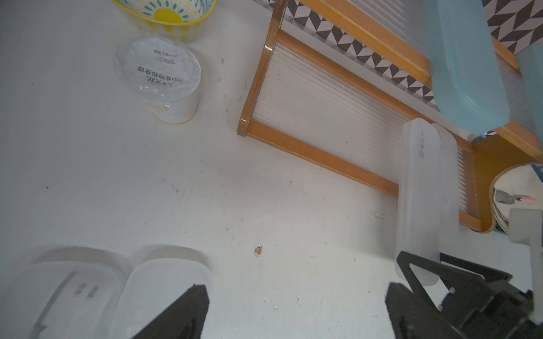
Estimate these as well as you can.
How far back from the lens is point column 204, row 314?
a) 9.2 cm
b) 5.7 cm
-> a
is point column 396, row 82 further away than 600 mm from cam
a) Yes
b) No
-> b
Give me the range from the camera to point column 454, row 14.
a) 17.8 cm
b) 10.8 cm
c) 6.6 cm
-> a
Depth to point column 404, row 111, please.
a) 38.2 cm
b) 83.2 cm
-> a
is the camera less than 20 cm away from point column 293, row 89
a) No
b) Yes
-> a
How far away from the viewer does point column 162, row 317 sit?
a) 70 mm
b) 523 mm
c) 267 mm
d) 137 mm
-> a
